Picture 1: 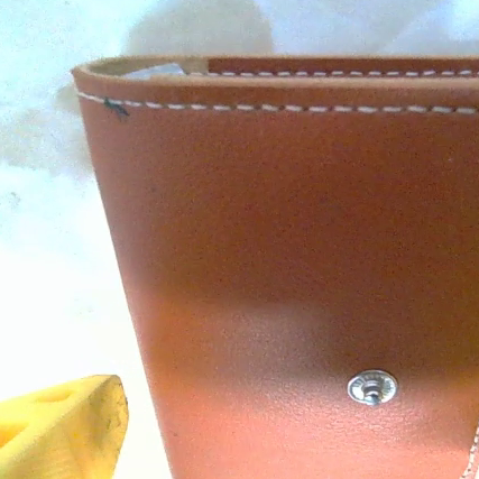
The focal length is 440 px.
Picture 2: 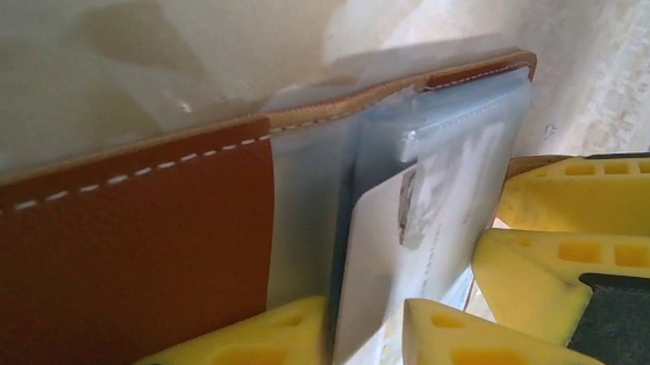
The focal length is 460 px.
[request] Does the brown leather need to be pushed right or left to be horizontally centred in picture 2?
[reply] Right
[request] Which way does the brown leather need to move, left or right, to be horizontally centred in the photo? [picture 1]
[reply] Left
